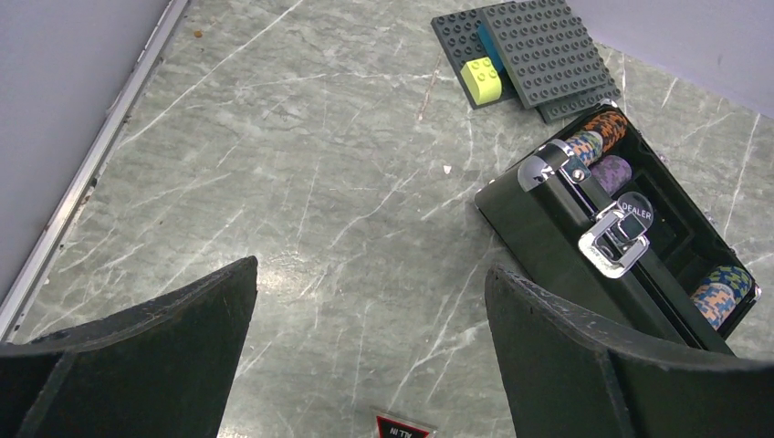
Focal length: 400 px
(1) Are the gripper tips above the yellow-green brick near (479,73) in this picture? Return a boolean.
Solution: False
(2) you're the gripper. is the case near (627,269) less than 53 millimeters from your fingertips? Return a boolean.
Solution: False
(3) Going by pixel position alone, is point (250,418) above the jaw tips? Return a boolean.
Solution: False
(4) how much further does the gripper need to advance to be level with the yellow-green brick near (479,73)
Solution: 34.1 centimeters
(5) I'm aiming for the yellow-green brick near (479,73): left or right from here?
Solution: Right
